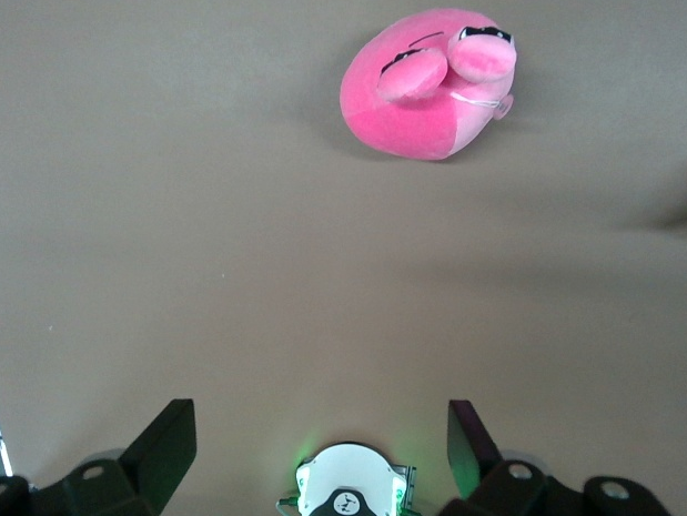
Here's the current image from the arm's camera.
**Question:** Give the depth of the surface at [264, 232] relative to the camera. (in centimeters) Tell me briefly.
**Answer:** The depth of the surface at [264, 232] is 60.8 centimeters.

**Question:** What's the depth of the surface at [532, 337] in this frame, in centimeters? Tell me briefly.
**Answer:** The range from the camera to the surface at [532, 337] is 60.8 centimeters.

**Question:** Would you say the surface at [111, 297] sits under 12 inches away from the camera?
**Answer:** No.

